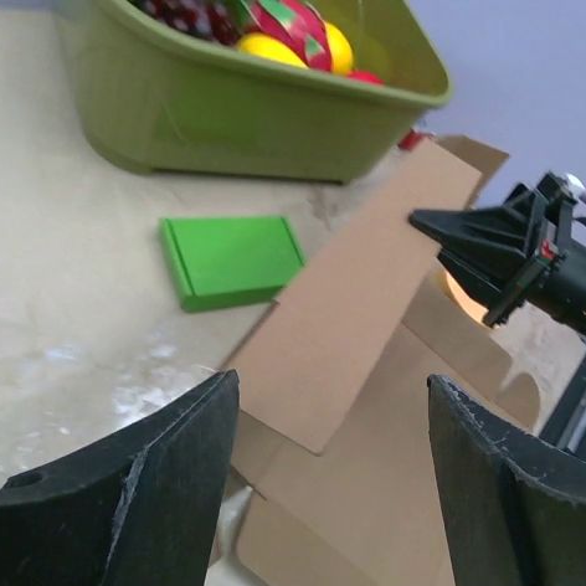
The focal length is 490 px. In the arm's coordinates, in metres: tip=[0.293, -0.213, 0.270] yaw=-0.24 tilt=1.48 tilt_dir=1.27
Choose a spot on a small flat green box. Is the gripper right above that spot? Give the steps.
Small flat green box: pixel (229, 258)
Going straight down, the gripper lands at: (156, 528)
Error right in the image ≈ 0.008 m
Error up in the image ≈ 0.223 m
Image right, in the arm's axes = (cos(yaw), sin(yaw)) = (cos(-0.24), sin(-0.24)) = (0.971, -0.238)
Image up, in the arm's axes = (-sin(yaw), cos(yaw)) = (0.238, 0.971)
Move = error right · image right + error up · image up = 0.008 · (0.971, -0.238) + 0.223 · (0.238, 0.971) = (0.061, 0.215) m
Goal = tip + move = (0.293, -0.213) + (0.061, 0.215) = (0.354, 0.002) m
Length of the move = √(0.061² + 0.215²) = 0.223 m
Lined up (within 0.02 m)? 0.223 ≥ 0.02, so no
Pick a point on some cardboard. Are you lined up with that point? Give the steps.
Cardboard: pixel (361, 286)
Going straight down, the gripper lands at: (156, 528)
Error right in the image ≈ 0.057 m
Error up in the image ≈ 0.109 m
Image right, in the arm's axes = (cos(yaw), sin(yaw)) = (cos(-0.24), sin(-0.24)) = (0.971, -0.238)
Image up, in the arm's axes = (-sin(yaw), cos(yaw)) = (0.238, 0.971)
Move = error right · image right + error up · image up = 0.057 · (0.971, -0.238) + 0.109 · (0.238, 0.971) = (0.081, 0.092) m
Goal = tip + move = (0.293, -0.213) + (0.081, 0.092) = (0.374, -0.121) m
Length of the move = √(0.081² + 0.092²) = 0.123 m
Lined up (within 0.02 m)? 0.123 ≥ 0.02, so no
